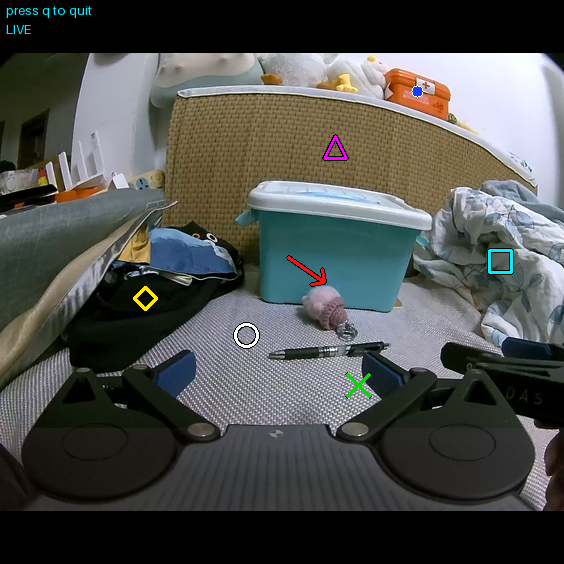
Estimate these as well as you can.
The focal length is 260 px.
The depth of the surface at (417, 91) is 0.490 m.
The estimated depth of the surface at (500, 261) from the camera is 0.328 m.
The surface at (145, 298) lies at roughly 0.316 m from the camera.
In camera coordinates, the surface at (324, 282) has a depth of 0.377 m.
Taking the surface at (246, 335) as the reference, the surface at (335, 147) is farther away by 0.212 m.
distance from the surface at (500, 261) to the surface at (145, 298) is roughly 0.554 m
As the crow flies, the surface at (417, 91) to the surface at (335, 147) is 0.333 m.
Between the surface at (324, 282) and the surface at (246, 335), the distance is 0.138 m.
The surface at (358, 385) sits 0.241 m from the camera.
